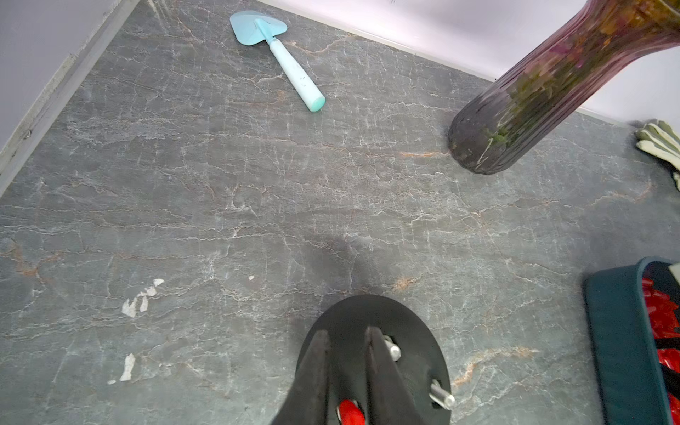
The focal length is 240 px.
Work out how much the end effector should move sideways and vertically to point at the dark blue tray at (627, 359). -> 31.8 centimetres right, 17.3 centimetres down.
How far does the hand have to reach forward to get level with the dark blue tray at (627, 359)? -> Roughly 10.4 centimetres.
